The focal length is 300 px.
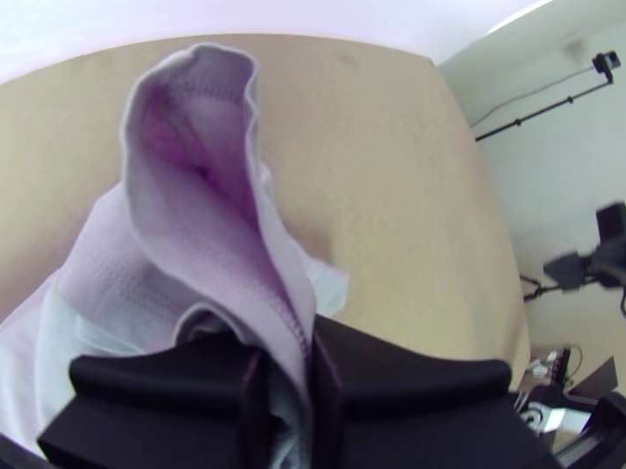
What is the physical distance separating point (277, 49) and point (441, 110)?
0.331 meters

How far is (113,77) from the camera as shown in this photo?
18.5cm

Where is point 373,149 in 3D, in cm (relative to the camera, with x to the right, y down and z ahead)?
(7.1, -9.9, 33.8)

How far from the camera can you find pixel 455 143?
47.8cm

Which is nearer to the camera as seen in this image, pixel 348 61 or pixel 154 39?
pixel 154 39

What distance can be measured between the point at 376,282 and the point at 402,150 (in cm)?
18.3

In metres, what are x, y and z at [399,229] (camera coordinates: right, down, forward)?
(0.099, -0.006, 0.335)

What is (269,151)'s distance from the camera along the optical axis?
0.845 ft

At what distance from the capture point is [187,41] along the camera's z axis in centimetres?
23.0

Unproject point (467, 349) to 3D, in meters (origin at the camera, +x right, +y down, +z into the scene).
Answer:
(0.236, 0.172, 0.388)

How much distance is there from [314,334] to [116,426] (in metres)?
0.055

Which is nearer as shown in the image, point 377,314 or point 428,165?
point 377,314

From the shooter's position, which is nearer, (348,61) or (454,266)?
(348,61)

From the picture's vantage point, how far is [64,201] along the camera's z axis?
155 millimetres

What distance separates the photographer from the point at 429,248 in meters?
0.365

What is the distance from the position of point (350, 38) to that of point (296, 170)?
274 millimetres

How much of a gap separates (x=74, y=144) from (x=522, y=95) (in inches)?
66.54

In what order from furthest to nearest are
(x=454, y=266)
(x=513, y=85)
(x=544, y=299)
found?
1. (x=544, y=299)
2. (x=513, y=85)
3. (x=454, y=266)

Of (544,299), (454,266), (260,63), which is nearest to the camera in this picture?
(260,63)

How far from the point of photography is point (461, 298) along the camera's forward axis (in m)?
0.394

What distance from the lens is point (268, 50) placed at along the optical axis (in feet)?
0.925

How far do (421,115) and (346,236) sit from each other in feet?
0.896

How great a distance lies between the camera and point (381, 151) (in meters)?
0.345
